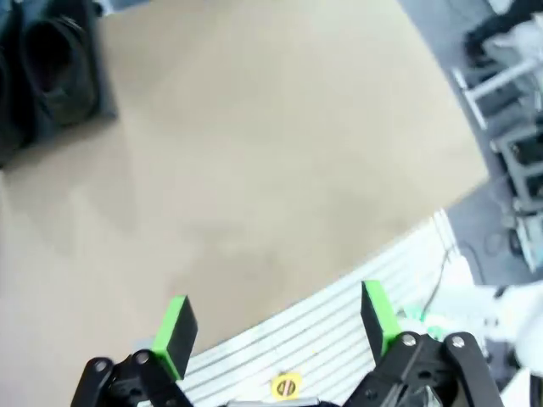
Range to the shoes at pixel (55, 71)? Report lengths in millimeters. 281
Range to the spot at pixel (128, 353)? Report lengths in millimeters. 375
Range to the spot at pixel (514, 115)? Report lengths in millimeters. 2037
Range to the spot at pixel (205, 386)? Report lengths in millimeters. 521
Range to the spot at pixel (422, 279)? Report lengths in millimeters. 672
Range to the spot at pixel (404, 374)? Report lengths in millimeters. 80
